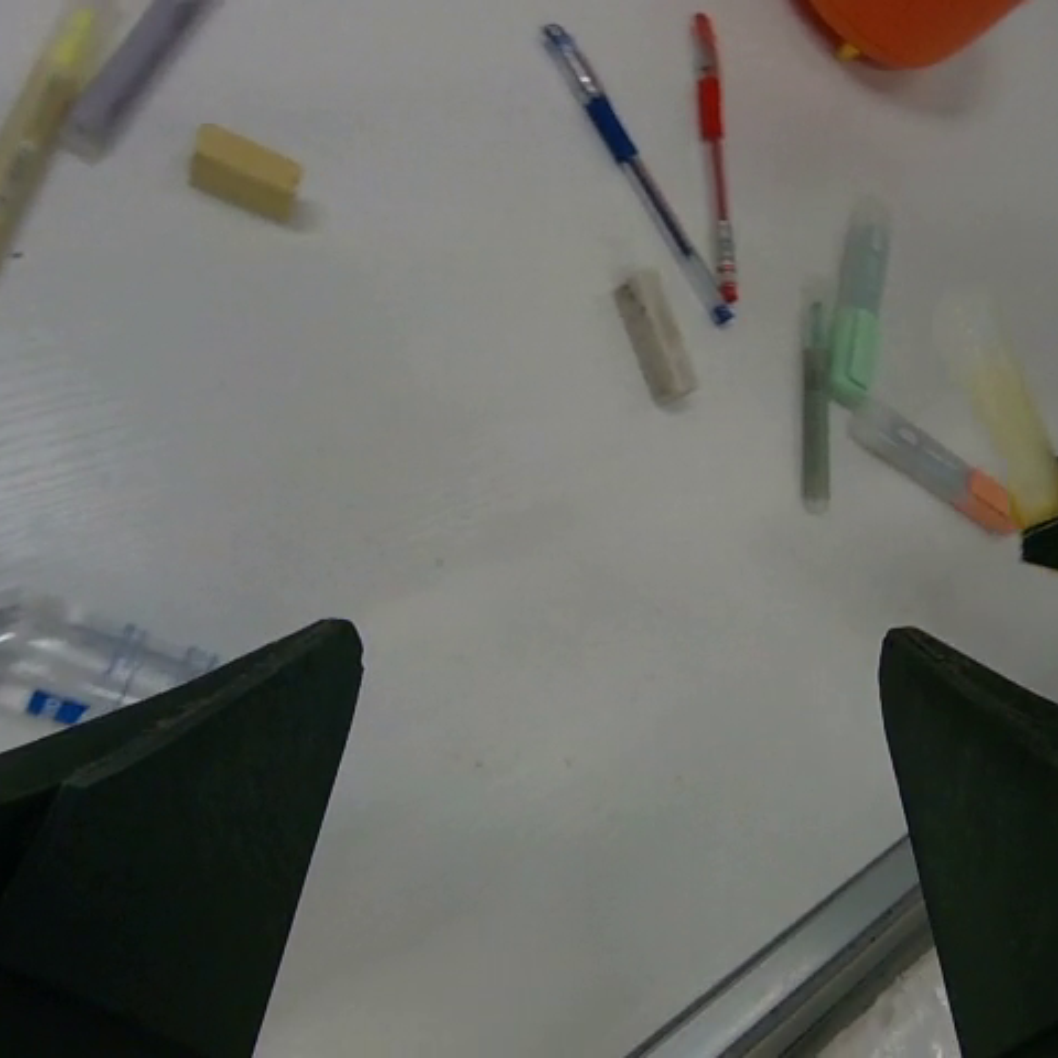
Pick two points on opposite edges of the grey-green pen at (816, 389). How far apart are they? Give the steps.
True size ≈ 10.9 cm
Edges: (816, 298), (816, 512)
Size in the image = 512 − 298 = 214 px
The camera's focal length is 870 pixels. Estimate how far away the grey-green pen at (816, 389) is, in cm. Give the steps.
Distance from the camera = focal length × true size / size in the image = 870 × 10.9 / 214 = 44.3 cm
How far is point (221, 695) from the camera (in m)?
0.106
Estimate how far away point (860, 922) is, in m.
0.377
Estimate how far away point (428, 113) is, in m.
0.340
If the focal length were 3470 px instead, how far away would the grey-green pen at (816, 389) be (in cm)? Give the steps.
Distance from the camera = focal length × true size / size in the image = 3470 × 10.9 / 214 = 176.7 cm
